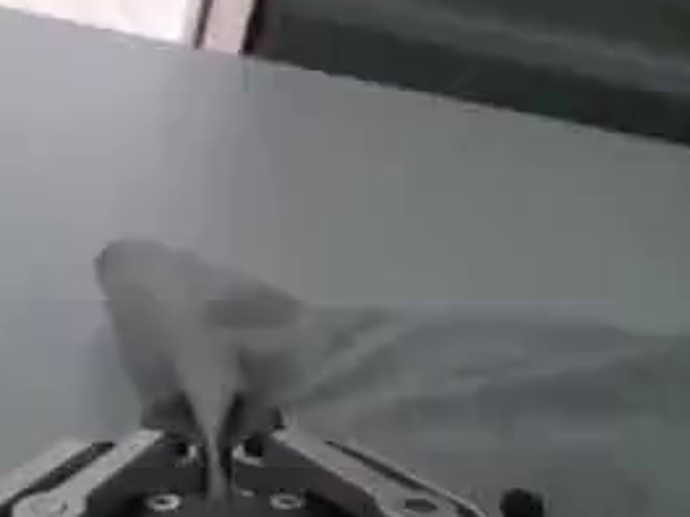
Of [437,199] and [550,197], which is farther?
[550,197]

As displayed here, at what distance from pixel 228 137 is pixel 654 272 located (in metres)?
0.214

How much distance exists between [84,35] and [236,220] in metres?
0.223

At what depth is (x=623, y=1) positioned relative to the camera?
153.0 centimetres

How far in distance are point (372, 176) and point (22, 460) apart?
0.894 ft

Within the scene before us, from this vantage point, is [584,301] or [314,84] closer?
[584,301]

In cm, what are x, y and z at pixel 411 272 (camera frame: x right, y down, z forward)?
(2.5, 0.6, 37.4)

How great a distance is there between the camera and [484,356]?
0.315 m

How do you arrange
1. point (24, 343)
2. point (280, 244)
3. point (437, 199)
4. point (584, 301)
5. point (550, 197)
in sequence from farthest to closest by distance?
point (550, 197) > point (437, 199) > point (584, 301) > point (280, 244) > point (24, 343)

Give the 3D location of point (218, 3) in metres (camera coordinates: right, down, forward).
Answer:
(-0.189, -0.381, 1.265)

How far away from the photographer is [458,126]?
559mm

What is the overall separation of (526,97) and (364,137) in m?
1.179

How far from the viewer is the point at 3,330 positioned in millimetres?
254

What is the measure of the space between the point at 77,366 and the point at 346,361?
87 millimetres

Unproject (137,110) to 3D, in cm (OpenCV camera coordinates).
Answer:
(-10.7, -7.6, 43.2)

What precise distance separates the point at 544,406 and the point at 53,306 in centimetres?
16.0

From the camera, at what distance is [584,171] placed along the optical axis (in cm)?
55.2

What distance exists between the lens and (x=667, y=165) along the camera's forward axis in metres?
0.612

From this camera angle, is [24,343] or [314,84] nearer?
[24,343]

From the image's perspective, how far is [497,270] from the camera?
0.399 m

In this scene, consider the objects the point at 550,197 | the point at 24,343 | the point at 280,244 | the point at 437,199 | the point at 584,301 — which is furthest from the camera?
the point at 550,197

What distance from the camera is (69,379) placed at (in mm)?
246

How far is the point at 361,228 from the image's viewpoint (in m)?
0.394
